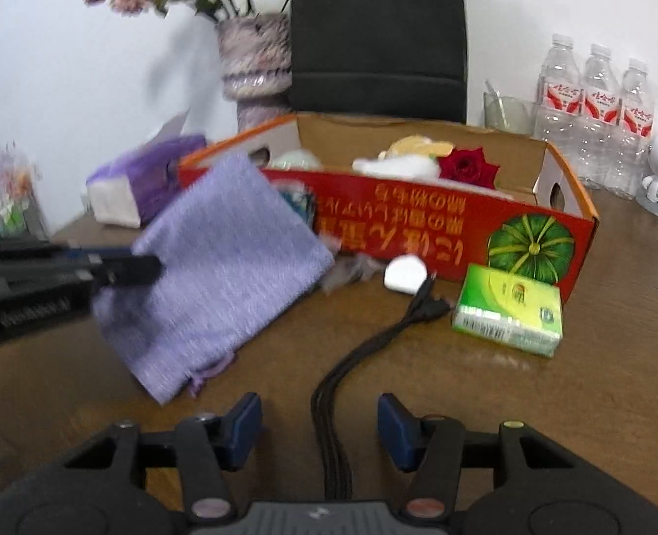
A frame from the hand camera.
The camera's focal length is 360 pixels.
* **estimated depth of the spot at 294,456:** 14.9 centimeters
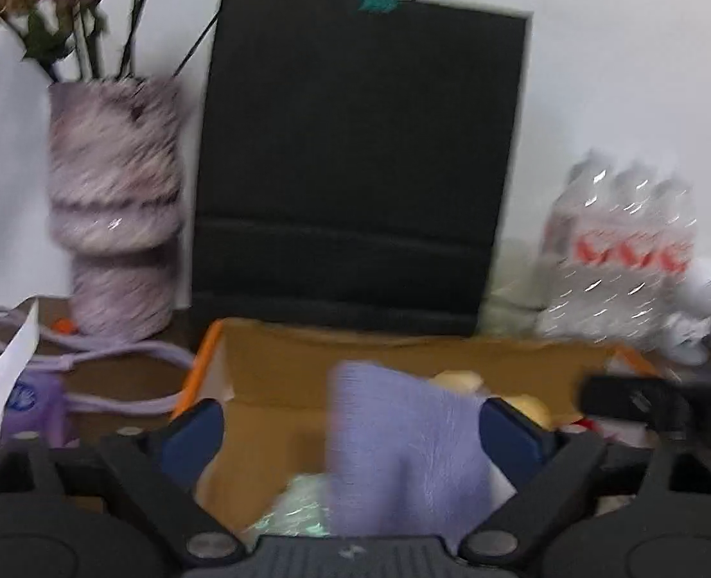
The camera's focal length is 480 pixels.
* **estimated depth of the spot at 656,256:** 48.1 centimeters
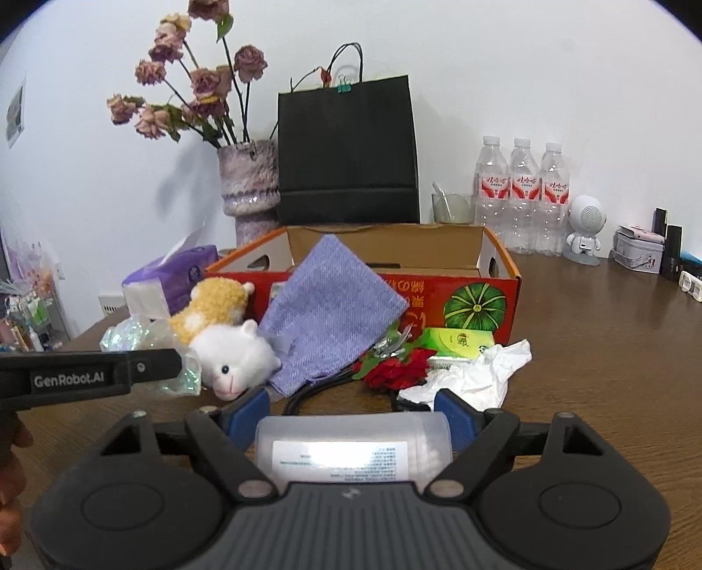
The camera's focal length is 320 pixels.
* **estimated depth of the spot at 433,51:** 47.4 centimeters
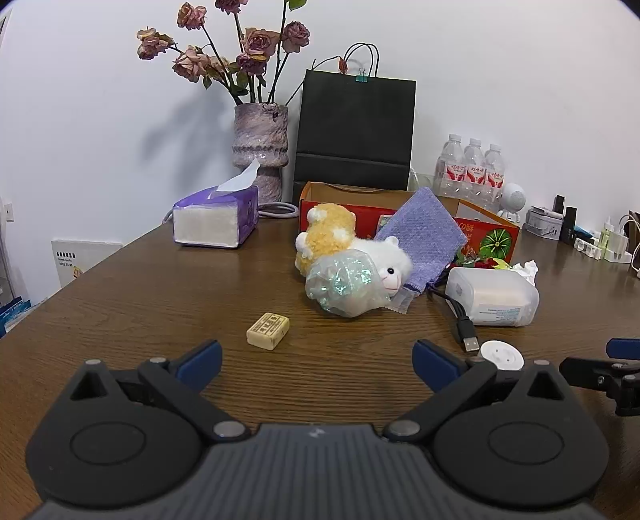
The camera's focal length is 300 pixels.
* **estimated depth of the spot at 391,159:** 61.9 centimeters
